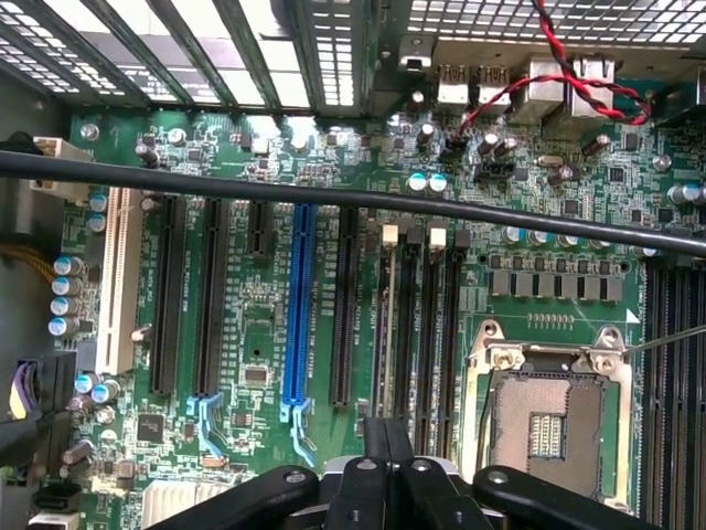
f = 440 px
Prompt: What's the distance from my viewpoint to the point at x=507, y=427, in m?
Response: 0.20 m

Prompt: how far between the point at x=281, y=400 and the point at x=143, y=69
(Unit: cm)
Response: 15 cm

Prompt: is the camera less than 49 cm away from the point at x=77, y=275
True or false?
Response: true

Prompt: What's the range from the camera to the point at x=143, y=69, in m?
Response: 0.17 m

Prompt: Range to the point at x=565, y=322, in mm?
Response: 200 mm

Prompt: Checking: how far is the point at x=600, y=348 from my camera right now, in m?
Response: 0.20 m

